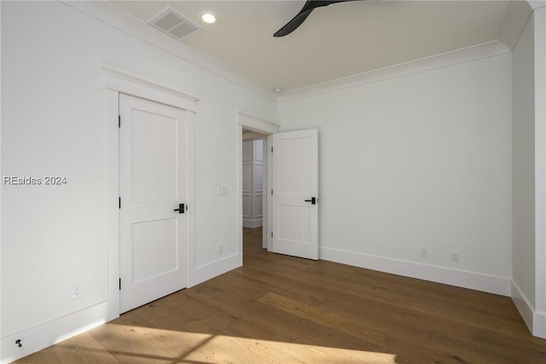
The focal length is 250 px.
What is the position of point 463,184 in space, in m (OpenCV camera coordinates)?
(2.33, 0.03, 3.04)

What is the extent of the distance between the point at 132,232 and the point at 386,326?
2.54 m

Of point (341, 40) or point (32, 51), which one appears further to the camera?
point (341, 40)

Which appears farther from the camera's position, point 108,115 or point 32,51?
point 108,115

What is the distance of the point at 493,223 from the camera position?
2.88 m

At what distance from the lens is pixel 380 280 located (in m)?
3.25

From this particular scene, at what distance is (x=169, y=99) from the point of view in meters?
2.75

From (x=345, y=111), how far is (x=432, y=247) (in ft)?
7.50

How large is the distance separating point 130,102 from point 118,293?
1828mm

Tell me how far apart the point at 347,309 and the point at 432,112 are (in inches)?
105

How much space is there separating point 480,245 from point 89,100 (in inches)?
172

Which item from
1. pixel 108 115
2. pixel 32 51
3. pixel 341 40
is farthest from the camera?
pixel 341 40

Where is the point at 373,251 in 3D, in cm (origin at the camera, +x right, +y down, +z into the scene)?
(147, 103, 365)

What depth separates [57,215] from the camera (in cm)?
196

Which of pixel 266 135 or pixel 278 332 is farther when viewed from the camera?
pixel 266 135

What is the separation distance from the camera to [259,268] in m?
3.63

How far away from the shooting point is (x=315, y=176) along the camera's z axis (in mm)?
4035

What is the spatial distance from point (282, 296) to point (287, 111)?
3113 millimetres

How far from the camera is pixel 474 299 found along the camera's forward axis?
2707 mm

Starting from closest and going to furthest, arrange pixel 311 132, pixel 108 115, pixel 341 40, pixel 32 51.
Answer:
pixel 32 51, pixel 108 115, pixel 341 40, pixel 311 132

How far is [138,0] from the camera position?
7.04ft

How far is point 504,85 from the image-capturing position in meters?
2.82

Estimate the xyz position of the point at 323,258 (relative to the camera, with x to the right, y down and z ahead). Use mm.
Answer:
(834, 1261, 4074)
